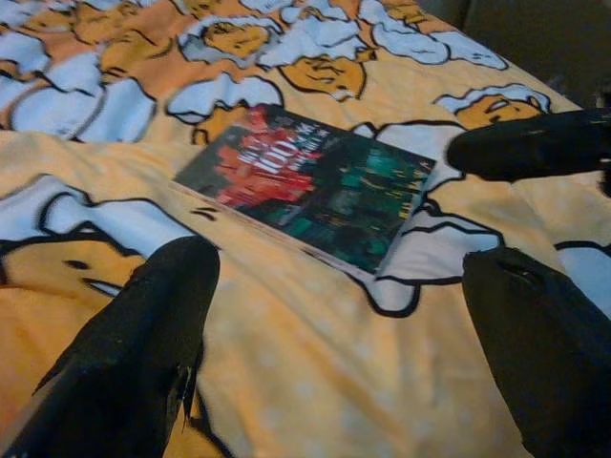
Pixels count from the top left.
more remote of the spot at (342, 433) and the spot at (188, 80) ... The spot at (188, 80).
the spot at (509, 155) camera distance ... 0.19 meters.
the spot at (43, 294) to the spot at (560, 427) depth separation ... 0.12 meters.
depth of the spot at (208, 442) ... 0.19 meters.
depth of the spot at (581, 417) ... 0.06 meters.
